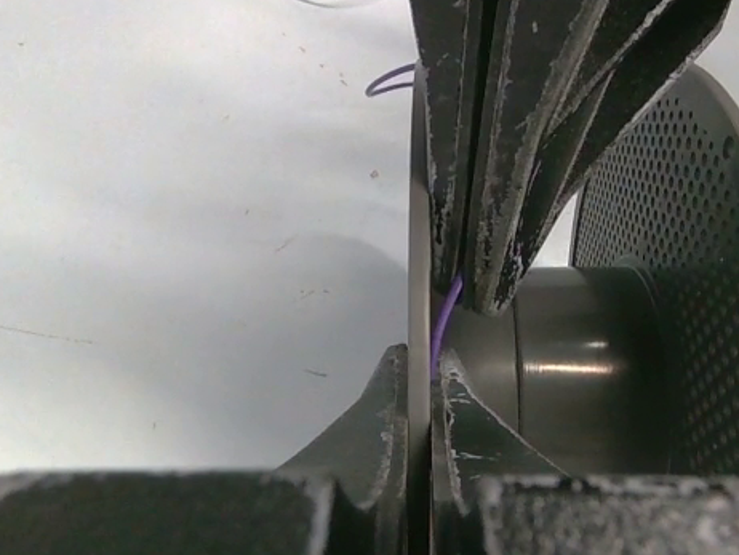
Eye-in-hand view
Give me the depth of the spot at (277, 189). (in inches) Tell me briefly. 13.1 in, roughly.
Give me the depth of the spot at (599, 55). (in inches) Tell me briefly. 3.9 in, roughly.
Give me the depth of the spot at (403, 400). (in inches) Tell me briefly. 4.2 in, roughly.
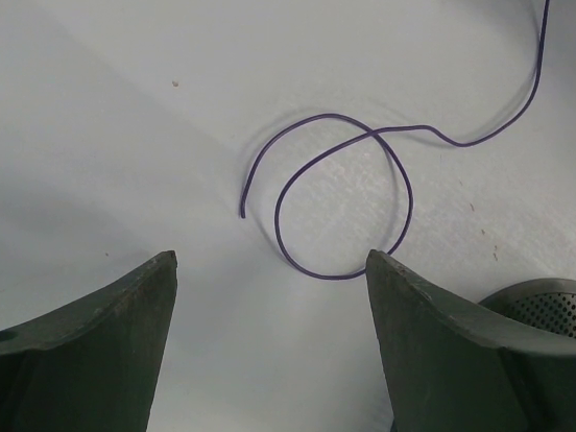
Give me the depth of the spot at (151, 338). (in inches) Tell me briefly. 4.7 in, roughly.
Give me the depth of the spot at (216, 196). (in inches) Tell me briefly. 6.8 in, roughly.
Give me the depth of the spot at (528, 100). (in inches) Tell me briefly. 8.6 in, roughly.
